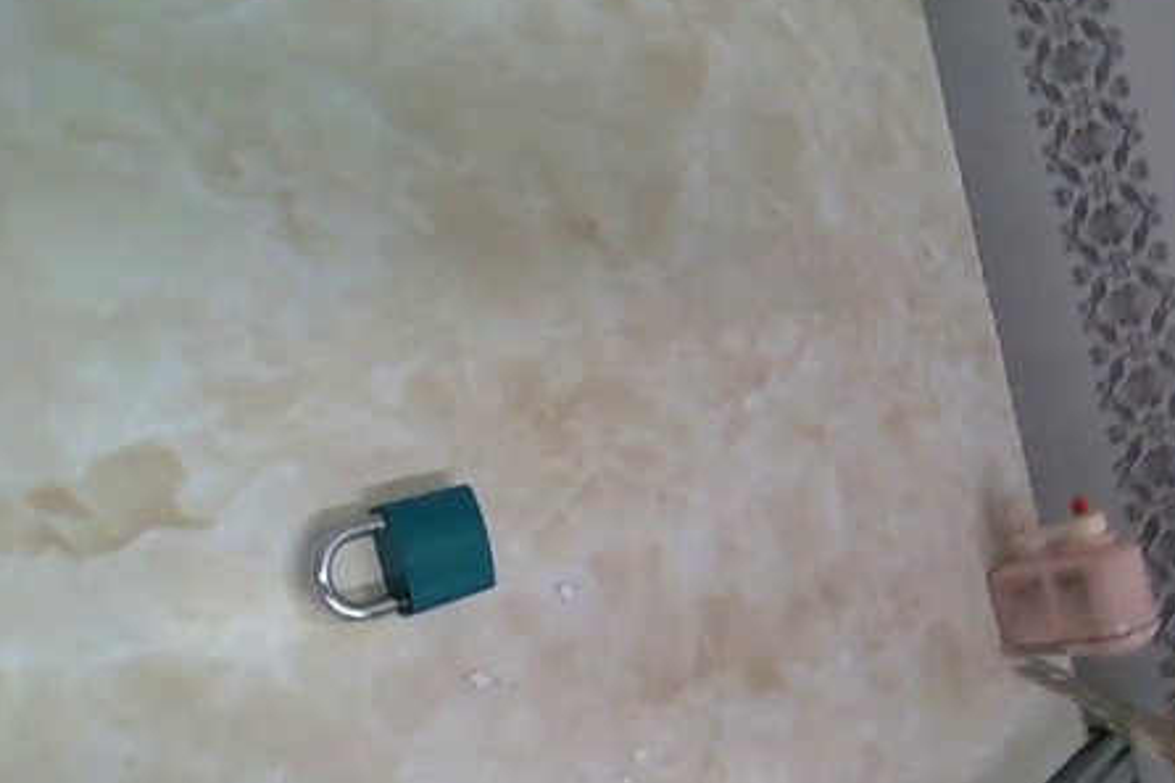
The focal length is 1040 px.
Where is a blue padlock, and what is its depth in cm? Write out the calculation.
Location: (430, 539)
Endpoints: (314, 582), (489, 534)
Apparent size = √((489 - 314)² + (582 - 534)²) = 181 px
Physical size ≈ 5.9 cm
Distance = focal length · physical size / apparent size = 1040 · 5.9 / 181 = 33.9 cm
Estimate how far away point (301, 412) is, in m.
0.326
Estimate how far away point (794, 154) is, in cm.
56.9
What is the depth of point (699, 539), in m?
0.460
